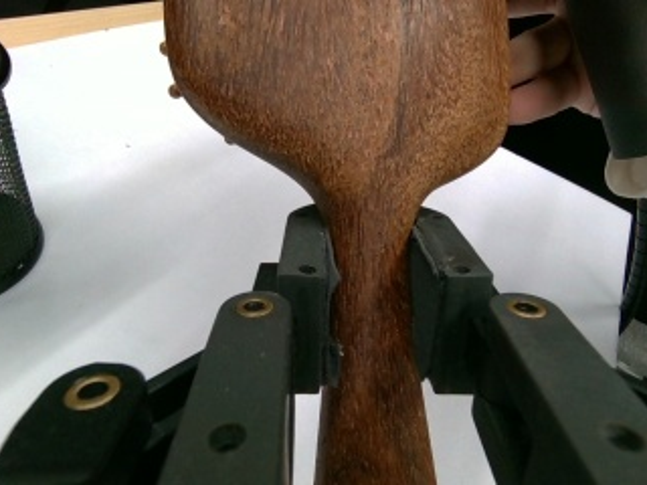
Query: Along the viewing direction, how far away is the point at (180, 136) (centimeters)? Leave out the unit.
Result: 33.4
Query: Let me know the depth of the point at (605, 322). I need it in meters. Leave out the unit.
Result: 0.309
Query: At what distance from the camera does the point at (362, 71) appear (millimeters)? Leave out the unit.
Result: 88
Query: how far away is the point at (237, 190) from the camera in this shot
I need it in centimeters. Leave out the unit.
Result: 30.7
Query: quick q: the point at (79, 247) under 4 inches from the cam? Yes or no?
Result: no
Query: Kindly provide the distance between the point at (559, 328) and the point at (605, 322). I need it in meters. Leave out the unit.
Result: 0.298
